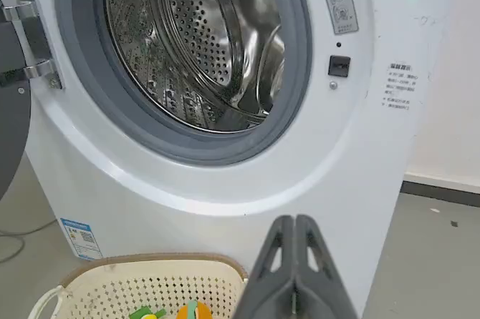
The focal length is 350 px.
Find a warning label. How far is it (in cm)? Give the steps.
Position in the image: (399, 91)
Edges: (396, 108), (404, 64)
Apparent span = √((404 − 396)² + (108 − 64)²) = 45 px
Actual span ≈ 4.5 cm
Depth = focal length × actual span ÷ apparent span = 350 × 4.5 ÷ 45 = 35.0 cm
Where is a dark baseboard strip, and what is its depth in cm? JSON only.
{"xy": [450, 195], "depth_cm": 98.6}
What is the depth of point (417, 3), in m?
0.320
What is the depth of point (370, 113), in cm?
39.2
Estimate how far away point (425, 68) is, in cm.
35.0
